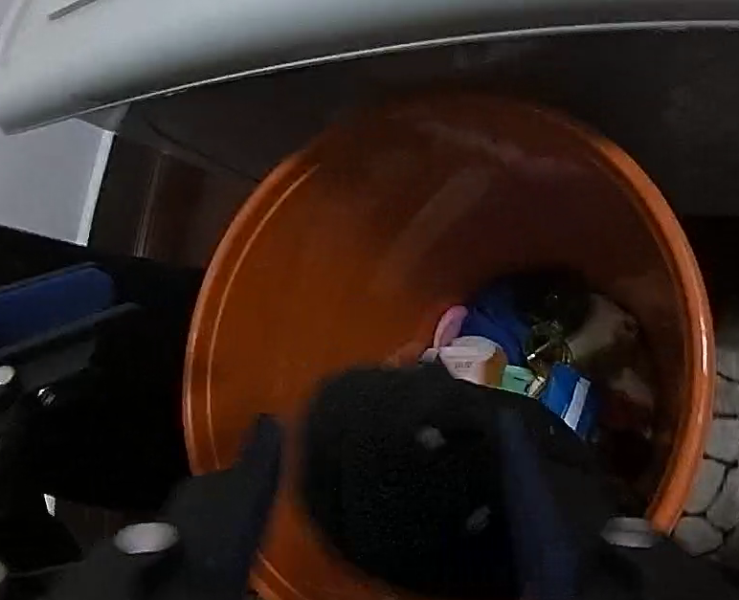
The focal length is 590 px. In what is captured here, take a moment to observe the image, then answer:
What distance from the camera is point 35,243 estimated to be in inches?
13.21

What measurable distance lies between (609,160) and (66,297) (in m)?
0.198

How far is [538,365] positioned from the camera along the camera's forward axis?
407 millimetres

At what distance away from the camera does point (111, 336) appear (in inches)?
5.76

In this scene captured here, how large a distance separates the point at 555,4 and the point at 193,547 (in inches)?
6.35

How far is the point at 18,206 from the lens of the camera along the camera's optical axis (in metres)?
0.603

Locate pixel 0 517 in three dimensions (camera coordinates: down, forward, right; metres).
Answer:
(0.043, 0.093, -0.072)

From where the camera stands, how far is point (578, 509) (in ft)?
0.270

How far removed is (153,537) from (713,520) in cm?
43.0

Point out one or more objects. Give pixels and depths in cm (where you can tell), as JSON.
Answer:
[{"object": "bin", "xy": [386, 211], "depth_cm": 34.4}, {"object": "black cloth", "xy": [405, 479]}]

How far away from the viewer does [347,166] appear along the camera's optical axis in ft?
0.956

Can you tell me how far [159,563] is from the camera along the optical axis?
0.073 m

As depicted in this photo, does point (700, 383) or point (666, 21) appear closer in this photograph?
point (666, 21)

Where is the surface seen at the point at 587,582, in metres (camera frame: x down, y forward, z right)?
(0.039, 0.070, 0.029)

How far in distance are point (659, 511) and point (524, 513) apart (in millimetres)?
110

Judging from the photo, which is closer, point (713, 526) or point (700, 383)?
point (700, 383)

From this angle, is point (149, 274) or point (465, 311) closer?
point (149, 274)

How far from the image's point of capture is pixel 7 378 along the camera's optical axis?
11.6 cm
